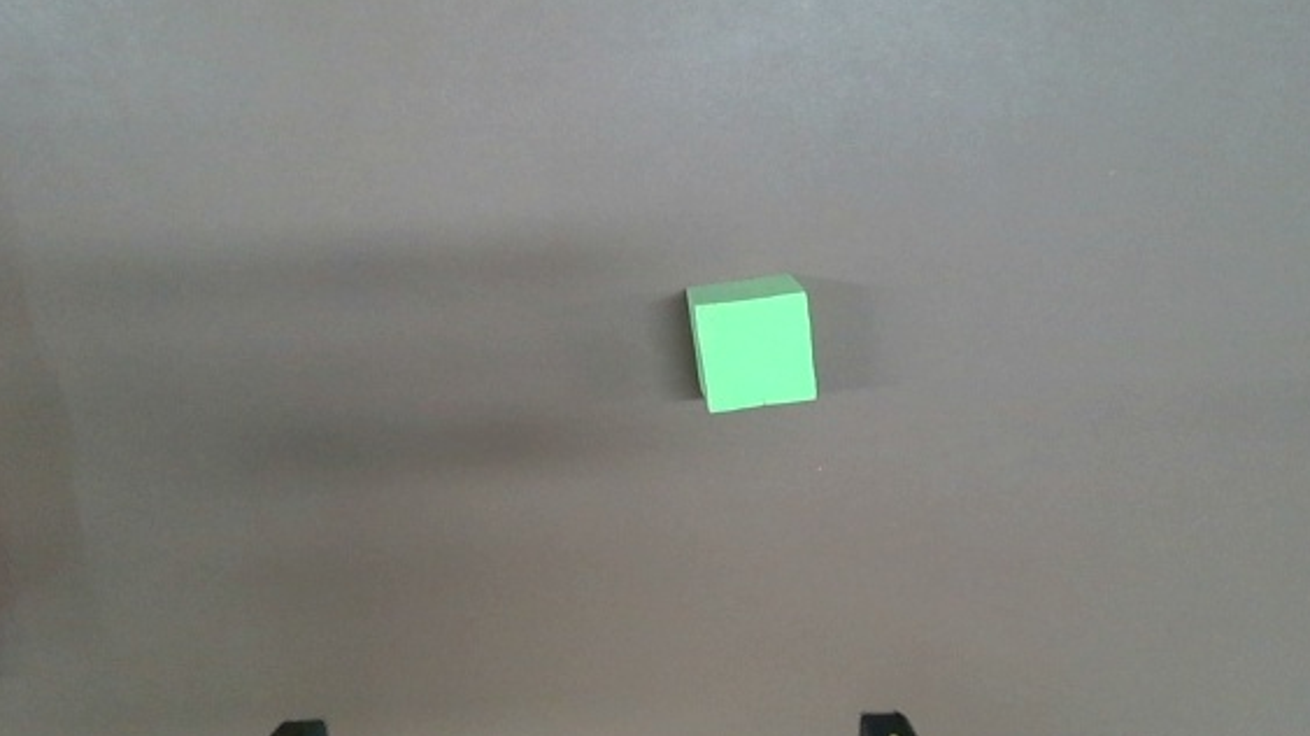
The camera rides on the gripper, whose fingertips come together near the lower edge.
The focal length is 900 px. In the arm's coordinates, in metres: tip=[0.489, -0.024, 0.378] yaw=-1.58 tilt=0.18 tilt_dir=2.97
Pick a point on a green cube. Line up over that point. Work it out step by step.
Green cube: at (752, 324)
Where the gripper would land: (650, 311)
Gap right in the image ≈ 0.056 m
Gap up in the image ≈ 0.004 m
Image right, in the arm's axes = (cos(yaw), sin(yaw)) = (cos(-1.58), sin(-1.58)) = (-0.009, -1.000)
Image up, in the arm's axes = (-sin(yaw), cos(yaw)) = (1.000, -0.009)
Move = gap right · image right + gap up · image up = 0.056 · (-0.009, -1.000) + 0.004 · (1.000, -0.009) = (0.003, -0.056) m
Target = tip + move = (0.489, -0.024) + (0.003, -0.056) = (0.492, -0.080) m
Distance to move = √(0.003² + (-0.056)²) = 0.056 m
Lined up before the move (within 0.02 m)? 0.056 ≥ 0.02, so no
